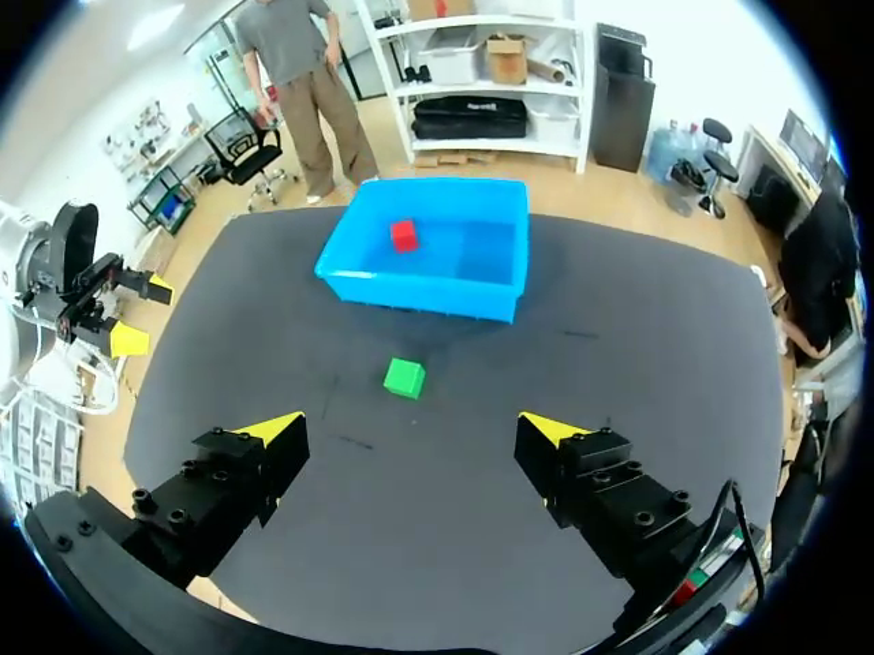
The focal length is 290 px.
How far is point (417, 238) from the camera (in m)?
0.395
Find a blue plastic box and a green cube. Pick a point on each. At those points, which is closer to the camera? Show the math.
Blue plastic box: pixel (469, 265), depth ≈ 35.6 cm
Green cube: pixel (404, 378), depth ≈ 27.7 cm
Compare the depths: 27.7 < 35.6
Closer: green cube
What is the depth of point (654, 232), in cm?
110.2
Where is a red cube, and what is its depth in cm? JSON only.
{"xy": [404, 239], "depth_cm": 36.7}
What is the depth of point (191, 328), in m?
0.425
